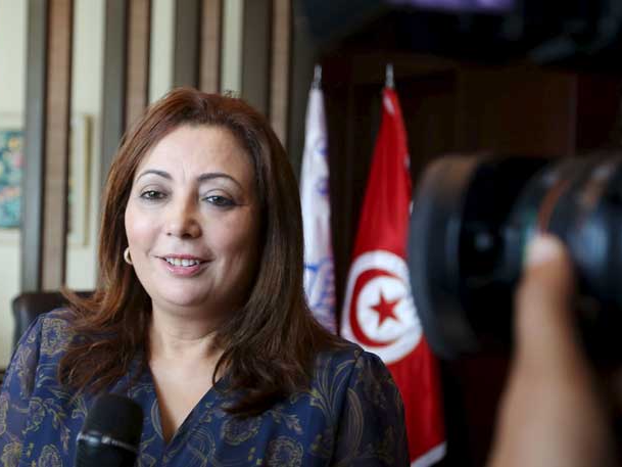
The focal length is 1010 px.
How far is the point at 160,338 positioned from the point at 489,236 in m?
1.43

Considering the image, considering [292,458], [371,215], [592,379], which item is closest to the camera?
[592,379]

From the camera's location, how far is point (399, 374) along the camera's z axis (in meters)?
3.35

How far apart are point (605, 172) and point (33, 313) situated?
87.0 inches

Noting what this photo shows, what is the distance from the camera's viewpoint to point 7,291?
16.8ft

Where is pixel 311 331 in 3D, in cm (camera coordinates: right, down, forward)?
(0, 20, 205)

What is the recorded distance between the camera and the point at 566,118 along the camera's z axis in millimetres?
2820

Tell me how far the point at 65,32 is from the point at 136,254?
1.98 m

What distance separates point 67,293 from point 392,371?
1440mm

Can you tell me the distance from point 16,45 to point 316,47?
4.67m

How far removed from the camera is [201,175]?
6.31 feet

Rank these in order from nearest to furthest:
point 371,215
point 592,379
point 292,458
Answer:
point 592,379 < point 292,458 < point 371,215

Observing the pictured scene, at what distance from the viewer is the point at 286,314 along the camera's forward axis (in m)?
2.00

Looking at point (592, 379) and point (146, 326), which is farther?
point (146, 326)

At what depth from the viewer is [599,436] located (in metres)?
0.57

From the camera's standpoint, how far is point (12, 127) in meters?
5.07

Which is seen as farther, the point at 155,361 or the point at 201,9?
the point at 201,9

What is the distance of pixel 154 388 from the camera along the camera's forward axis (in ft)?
6.39

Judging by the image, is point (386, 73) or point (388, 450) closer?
point (388, 450)

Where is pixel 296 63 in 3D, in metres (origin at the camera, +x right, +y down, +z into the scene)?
(-0.06, -0.66, 3.93)

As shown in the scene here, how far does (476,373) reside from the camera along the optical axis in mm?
3486

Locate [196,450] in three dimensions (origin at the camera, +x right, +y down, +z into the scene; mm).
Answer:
(-209, 396, 1847)

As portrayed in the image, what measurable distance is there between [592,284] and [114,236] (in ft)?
5.20
